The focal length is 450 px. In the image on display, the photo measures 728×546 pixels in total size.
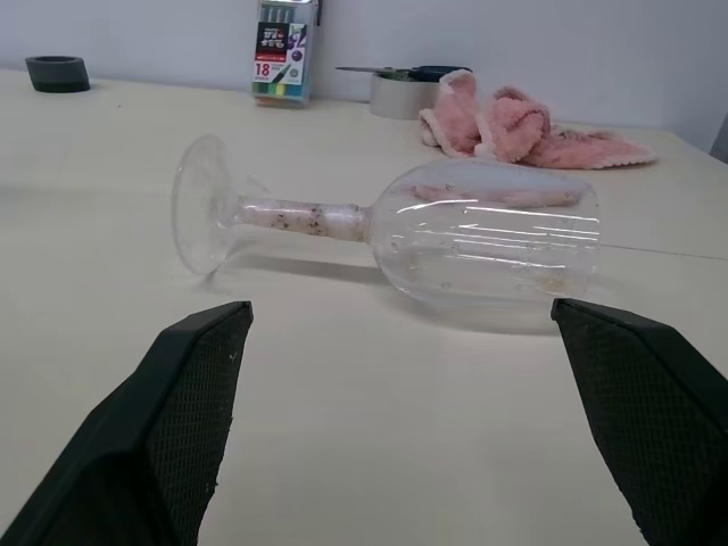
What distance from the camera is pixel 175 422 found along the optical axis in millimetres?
63

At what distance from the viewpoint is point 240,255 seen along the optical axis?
0.785 feet

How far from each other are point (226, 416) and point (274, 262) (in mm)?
158

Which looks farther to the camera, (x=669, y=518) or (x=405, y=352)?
(x=405, y=352)

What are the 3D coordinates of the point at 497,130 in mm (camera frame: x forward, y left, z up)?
(385, -119, 124)

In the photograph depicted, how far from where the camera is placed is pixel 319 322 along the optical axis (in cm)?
19.8

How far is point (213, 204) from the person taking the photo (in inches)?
8.55

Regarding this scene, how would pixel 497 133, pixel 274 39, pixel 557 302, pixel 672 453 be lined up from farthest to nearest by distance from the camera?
pixel 274 39 > pixel 497 133 > pixel 557 302 > pixel 672 453

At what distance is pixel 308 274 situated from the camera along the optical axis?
22.9cm

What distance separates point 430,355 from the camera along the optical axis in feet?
0.606

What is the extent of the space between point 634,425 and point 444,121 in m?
0.404

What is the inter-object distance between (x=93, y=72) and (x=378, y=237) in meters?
0.631

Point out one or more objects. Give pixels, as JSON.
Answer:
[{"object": "glass", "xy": [398, 225]}]

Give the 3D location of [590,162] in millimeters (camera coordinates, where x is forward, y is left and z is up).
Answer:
(414, -215, 104)

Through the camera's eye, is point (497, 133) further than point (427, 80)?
No

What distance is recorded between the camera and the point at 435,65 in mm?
573

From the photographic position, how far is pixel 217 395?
0.258 feet
